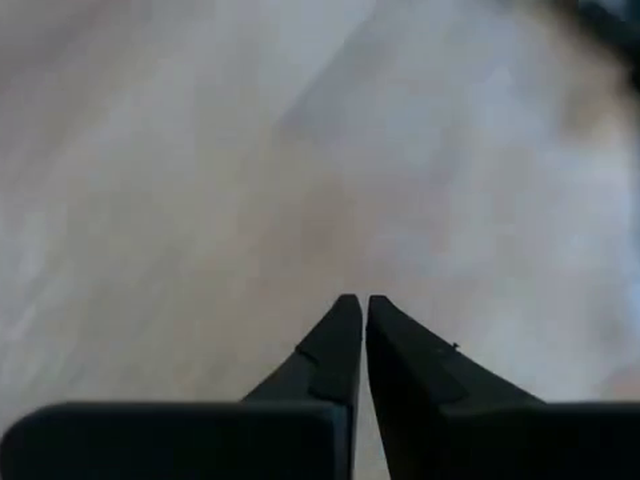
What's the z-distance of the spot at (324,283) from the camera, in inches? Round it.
6 inches
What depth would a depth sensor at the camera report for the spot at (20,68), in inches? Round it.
6 inches
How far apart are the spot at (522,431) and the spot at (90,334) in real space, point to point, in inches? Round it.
4 inches
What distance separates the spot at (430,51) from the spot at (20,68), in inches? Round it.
8 inches
